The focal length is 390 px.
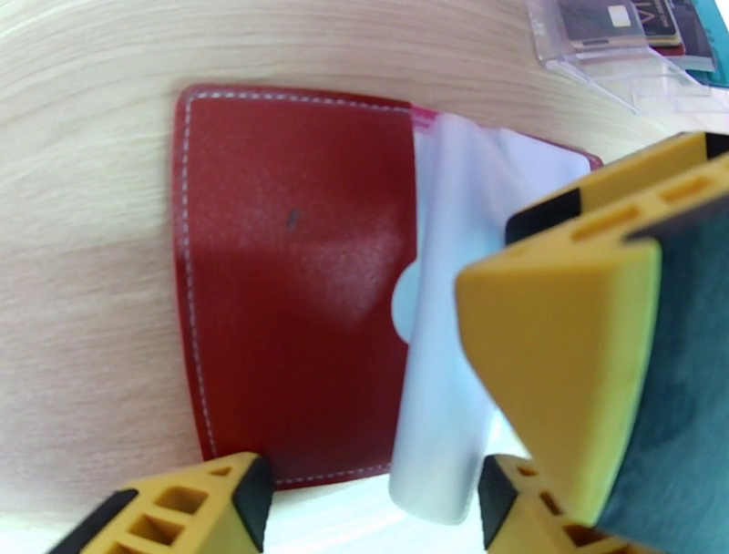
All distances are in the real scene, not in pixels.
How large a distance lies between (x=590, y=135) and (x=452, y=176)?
0.323 ft

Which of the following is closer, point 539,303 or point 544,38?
point 539,303

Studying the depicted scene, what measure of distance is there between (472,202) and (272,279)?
2.10 inches

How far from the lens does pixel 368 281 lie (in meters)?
0.093

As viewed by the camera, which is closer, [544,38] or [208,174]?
[208,174]

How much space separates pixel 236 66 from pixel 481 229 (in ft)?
0.250

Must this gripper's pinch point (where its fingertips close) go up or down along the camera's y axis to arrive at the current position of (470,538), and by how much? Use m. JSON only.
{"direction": "down", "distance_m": 0.063}

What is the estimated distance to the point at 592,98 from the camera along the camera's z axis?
0.454 ft

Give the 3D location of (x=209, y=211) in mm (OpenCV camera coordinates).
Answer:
(-34, -16, 78)

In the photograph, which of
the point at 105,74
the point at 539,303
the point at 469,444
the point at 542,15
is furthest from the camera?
the point at 542,15

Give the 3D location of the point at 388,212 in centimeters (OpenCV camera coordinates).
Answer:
(0.5, -1.7, 9.3)

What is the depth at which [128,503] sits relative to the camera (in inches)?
2.19

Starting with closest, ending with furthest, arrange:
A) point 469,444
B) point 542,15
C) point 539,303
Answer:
1. point 539,303
2. point 469,444
3. point 542,15

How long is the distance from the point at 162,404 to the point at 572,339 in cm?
9.0

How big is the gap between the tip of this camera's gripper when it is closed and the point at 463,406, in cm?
2.8

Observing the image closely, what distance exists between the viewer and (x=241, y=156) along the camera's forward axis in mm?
79

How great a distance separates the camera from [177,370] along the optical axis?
0.273ft

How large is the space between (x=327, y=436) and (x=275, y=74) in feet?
0.312

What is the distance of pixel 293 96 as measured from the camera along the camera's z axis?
0.081m

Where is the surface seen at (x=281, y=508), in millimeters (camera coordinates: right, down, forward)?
(-26, 67, 98)

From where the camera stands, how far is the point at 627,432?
0.098 feet

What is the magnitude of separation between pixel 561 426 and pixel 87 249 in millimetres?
97

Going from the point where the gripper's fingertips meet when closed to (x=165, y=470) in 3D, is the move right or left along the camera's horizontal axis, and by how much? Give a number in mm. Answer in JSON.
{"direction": "left", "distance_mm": 57}

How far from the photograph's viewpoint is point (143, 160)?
0.074 m

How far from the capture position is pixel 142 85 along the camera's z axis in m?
0.071

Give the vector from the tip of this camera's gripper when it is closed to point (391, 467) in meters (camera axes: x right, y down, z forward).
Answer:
(0.005, 0.005, 0.011)
